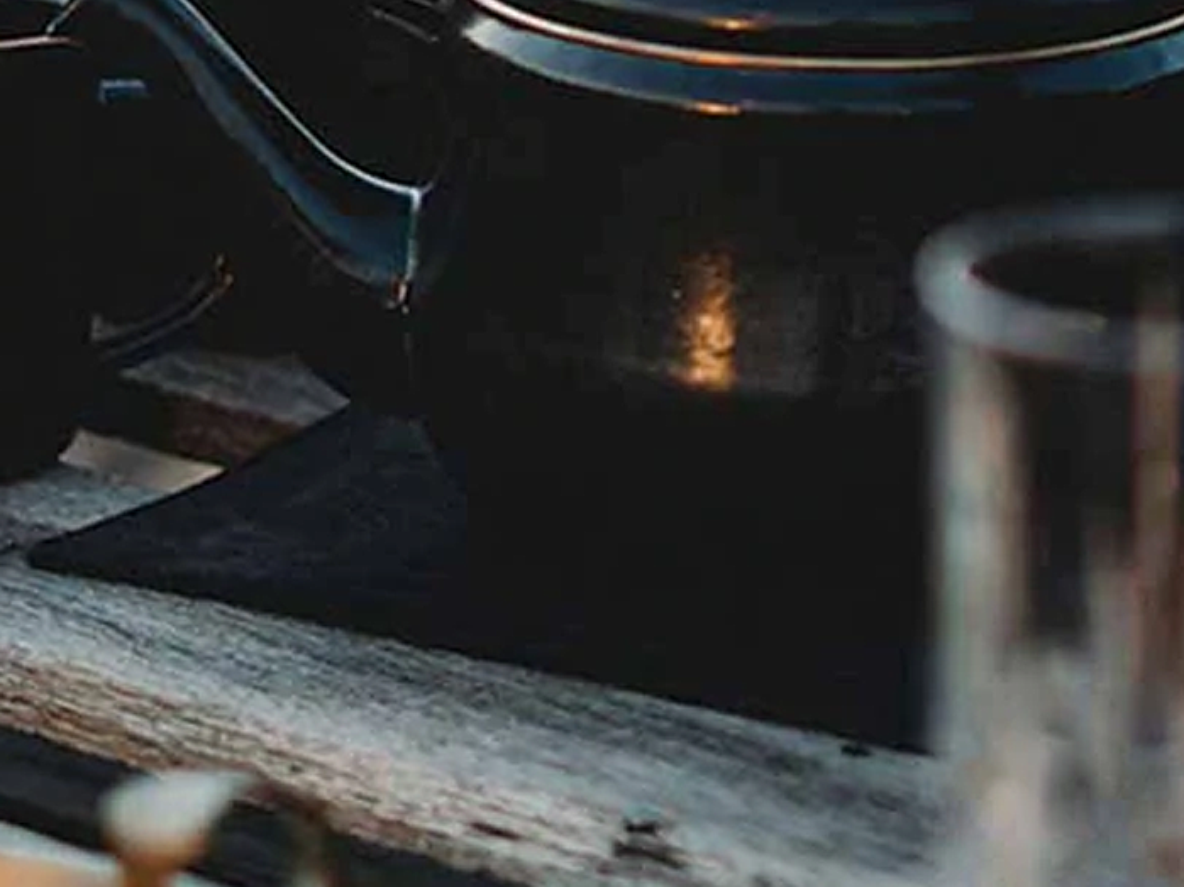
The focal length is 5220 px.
Find the distance between the dark object behind teapot near (276, 0) and the camera.
A: 99.5 centimetres
B: 63.1 centimetres
-> A
Find the distance between the black cloth mat and the camera.
A: 21.3 centimetres
B: 88.6 centimetres
C: 43.4 centimetres
D: 10.4 centimetres
-> B
Find the distance between the spot at (573, 83) and the camera.
A: 84.1 centimetres
B: 48.7 centimetres
C: 145.1 centimetres
D: 250.5 centimetres
-> A
Find the distance between the spot at (151, 549) and the camera.
A: 90.9 centimetres
B: 719.6 centimetres
C: 361.0 centimetres
D: 181.1 centimetres
-> A
